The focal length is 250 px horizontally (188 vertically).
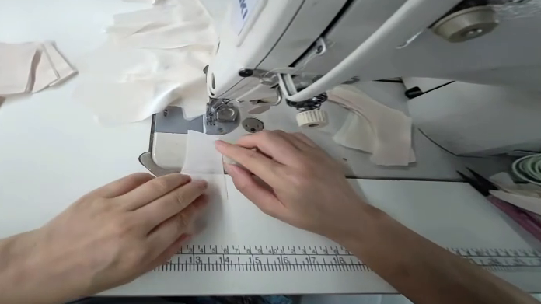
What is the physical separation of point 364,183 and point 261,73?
232 millimetres

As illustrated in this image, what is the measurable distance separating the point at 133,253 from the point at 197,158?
0.424 feet

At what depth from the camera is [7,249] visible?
0.126 metres

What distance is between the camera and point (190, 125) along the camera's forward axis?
266 millimetres

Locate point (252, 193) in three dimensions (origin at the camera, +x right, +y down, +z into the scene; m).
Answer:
(-0.017, 0.047, 0.237)

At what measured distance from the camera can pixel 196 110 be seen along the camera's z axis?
0.273 m

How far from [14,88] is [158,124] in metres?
0.169

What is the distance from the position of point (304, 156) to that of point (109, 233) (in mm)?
164

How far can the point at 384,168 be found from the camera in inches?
13.78

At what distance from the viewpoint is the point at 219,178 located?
0.257 m

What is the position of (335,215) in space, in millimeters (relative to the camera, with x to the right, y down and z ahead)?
(43, 60, 233)

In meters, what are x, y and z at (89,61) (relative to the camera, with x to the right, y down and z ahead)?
(-0.212, -0.143, 0.232)

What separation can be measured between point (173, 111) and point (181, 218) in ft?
0.492

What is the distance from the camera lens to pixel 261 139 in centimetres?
22.8

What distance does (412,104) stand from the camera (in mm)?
408

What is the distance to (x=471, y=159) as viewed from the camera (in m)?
0.397

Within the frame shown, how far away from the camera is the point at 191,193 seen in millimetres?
197
